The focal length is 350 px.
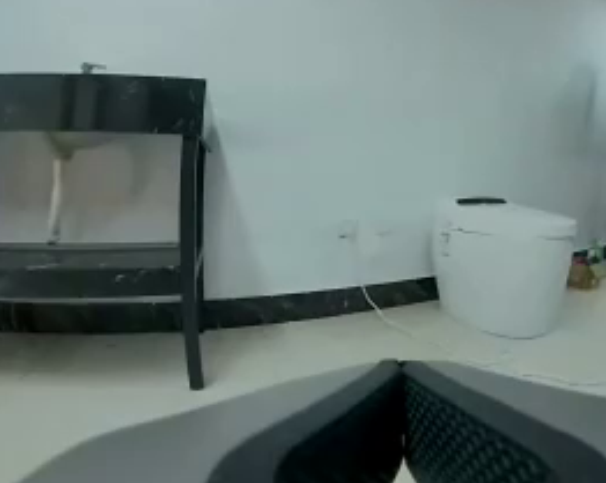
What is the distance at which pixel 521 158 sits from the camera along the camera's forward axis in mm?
1836

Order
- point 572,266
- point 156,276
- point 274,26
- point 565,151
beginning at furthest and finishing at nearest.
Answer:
1. point 565,151
2. point 572,266
3. point 274,26
4. point 156,276

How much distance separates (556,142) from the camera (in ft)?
6.227

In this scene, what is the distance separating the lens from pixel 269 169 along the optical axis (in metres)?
1.530

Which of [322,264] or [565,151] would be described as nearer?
[322,264]

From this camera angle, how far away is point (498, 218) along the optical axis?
1210 mm

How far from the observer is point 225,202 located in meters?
1.515

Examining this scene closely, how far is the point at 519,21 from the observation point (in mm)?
1704

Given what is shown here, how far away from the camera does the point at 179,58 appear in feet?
4.526

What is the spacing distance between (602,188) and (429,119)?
1.766 m

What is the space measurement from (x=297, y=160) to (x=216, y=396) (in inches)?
38.97

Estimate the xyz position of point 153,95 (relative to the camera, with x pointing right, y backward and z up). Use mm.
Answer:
(-420, -902, 378)

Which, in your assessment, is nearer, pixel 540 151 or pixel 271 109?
pixel 271 109

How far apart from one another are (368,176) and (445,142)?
492 mm

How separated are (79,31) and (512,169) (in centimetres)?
236.4

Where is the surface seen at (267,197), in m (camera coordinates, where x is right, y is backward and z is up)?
(-0.159, -1.546, 0.189)

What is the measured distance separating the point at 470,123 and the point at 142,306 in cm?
186.6

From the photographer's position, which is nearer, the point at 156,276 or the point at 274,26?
the point at 156,276

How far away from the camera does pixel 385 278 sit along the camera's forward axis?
1.726m

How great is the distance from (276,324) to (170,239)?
0.585 metres

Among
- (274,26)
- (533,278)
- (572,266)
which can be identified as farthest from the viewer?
(572,266)

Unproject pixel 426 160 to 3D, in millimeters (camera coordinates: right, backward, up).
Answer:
(632, -1690, 415)

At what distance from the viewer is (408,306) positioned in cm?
173.8
